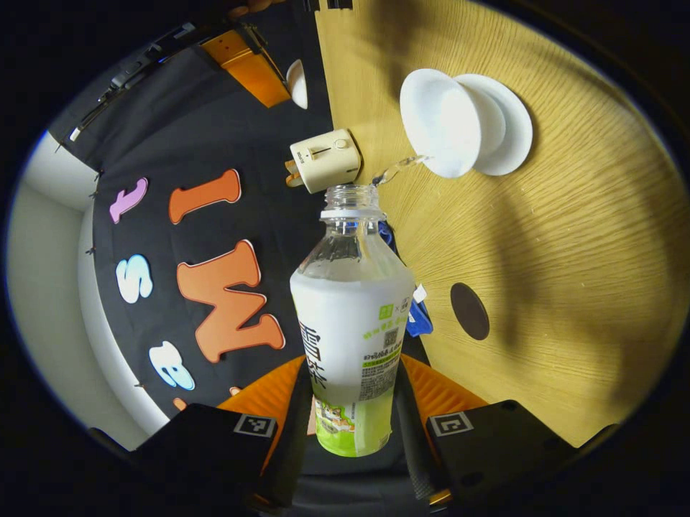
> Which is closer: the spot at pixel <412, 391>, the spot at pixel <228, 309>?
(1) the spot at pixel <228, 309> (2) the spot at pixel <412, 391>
(2) the spot at pixel <412, 391>
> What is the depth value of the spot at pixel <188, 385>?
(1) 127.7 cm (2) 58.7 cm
(2) 58.7 cm
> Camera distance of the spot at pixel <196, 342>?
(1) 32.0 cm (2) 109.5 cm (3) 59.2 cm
(3) 59.2 cm
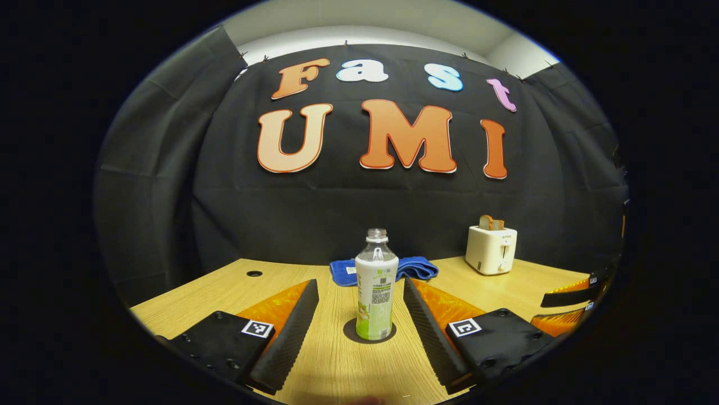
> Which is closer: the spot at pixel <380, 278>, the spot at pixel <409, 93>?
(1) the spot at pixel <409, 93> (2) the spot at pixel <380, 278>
(2) the spot at pixel <380, 278>
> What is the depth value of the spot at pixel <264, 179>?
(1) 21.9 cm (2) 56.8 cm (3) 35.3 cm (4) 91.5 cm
(2) 56.8 cm
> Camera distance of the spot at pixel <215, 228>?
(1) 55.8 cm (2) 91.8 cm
(1) 55.8 cm
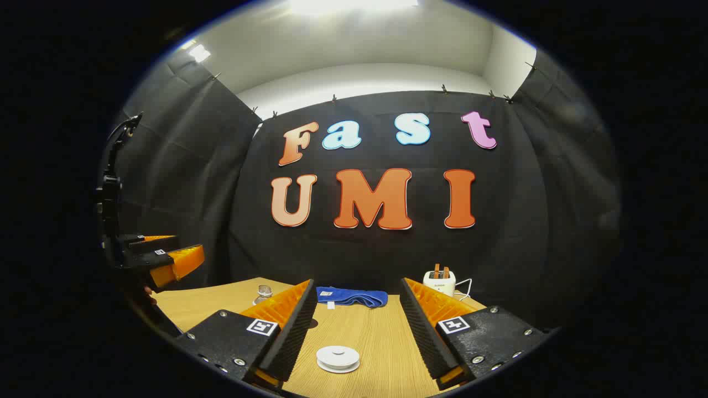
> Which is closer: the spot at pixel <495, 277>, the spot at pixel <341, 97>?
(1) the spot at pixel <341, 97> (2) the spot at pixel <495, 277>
(2) the spot at pixel <495, 277>
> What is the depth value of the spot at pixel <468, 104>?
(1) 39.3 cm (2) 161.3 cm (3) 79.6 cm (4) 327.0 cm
(3) 79.6 cm
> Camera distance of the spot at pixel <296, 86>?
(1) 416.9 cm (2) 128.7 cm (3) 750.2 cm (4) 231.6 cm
(2) 128.7 cm
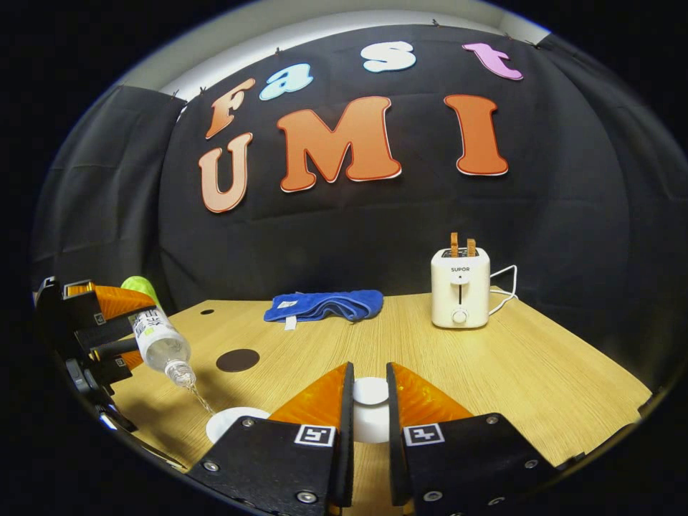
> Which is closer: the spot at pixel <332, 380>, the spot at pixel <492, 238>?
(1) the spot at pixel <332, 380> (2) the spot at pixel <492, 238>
(1) the spot at pixel <332, 380>
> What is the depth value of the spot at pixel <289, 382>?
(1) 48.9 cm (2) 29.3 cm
(2) 29.3 cm
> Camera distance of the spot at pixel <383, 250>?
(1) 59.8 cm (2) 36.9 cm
(1) 59.8 cm
